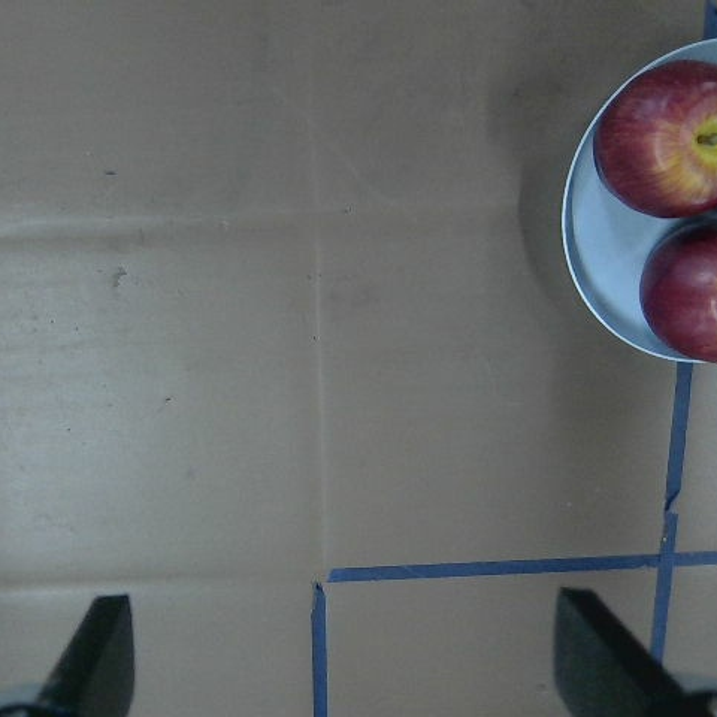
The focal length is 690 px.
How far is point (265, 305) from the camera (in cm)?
42.0
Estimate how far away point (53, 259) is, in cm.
41.2
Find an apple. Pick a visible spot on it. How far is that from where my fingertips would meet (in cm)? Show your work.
Where the fingertips would meet: pixel (339, 610), depth ≈ 16.0 cm
Apple: pixel (678, 138), depth ≈ 33.3 cm
Forward = object depth - fingertip depth = 33.3 - 16.0 = 17.3 cm
Right of the fingertips ≈ 17.7 cm
Down from the fingertips ≈ -16.5 cm
Distance = √(forward² + right² + down²) = √(17.3² + 17.7² + (-16.5)²) = 29.7 cm
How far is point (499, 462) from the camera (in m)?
0.45
